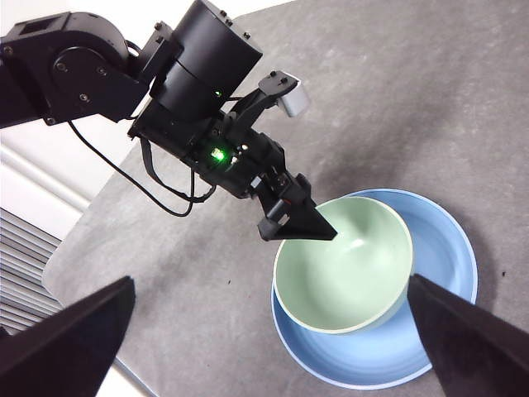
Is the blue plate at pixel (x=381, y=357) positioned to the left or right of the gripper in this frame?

Right, no doubt.

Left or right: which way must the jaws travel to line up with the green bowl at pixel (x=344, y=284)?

right

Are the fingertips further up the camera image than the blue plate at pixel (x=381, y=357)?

Yes.

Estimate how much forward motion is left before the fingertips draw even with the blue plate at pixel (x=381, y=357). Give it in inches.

Something like 6.0 in.

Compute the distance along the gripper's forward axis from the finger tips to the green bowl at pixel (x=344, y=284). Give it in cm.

About 21.8 cm along the axis.

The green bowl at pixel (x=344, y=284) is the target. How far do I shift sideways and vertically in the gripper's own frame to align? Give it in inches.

Move the gripper 2.9 in right and 5.9 in down.

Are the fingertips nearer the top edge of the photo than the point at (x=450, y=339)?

Yes.

